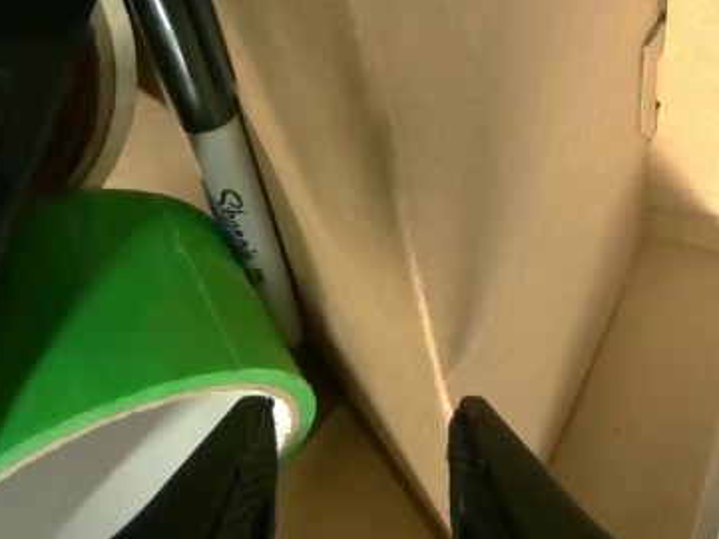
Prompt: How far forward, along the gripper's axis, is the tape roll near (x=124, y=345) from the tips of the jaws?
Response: 17 mm

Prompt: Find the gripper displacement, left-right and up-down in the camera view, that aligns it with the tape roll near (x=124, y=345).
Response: 42 mm to the left / 1 mm up

